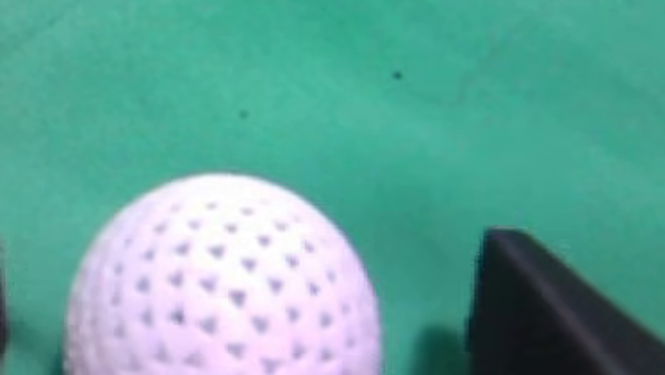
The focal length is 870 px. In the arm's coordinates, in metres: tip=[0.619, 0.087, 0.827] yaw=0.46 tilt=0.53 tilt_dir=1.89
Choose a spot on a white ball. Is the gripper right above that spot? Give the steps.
White ball: at (225, 336)
Going straight down, the gripper lands at: (245, 298)
Offset right in the picture ≈ -0.005 m
Offset up in the picture ≈ -0.001 m
Picture right, in the arm's axes = (cos(yaw), sin(yaw)) = (cos(0.46), sin(0.46)) = (0.896, 0.444)
Picture up, in the arm's axes = (-sin(yaw), cos(yaw)) = (-0.444, 0.896)
Move = offset right × picture right + offset up × picture up = -0.005 × (0.896, 0.444) + (-0.001) × (-0.444, 0.896) = (-0.004, -0.003) m
Goal = tip + move = (0.619, 0.087) + (-0.004, -0.003) = (0.615, 0.084) m
Length of the move = √((-0.004)² + (-0.003)²) = 0.005 m
Lined up (within 0.02 m)? 0.005 < 0.02, so yes
